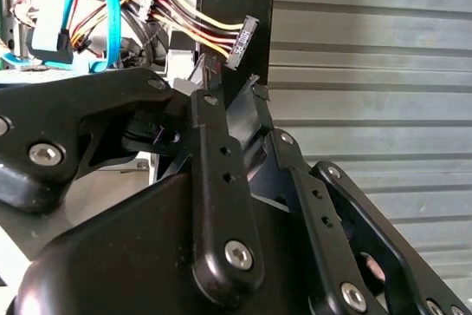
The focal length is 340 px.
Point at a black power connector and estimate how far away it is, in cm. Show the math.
Pixel: (243, 38)
Endpoints: (230, 68), (253, 17)
Size in the image = √((253 − 230)² + (68 − 17)²) = 56 px
Actual size ≈ 2.4 cm
Distance from the camera = focal length × actual size / size in the image = 340 × 2.4 / 56 = 14.6 cm
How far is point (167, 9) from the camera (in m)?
0.16
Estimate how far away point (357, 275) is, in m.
0.07
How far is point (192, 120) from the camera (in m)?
0.11
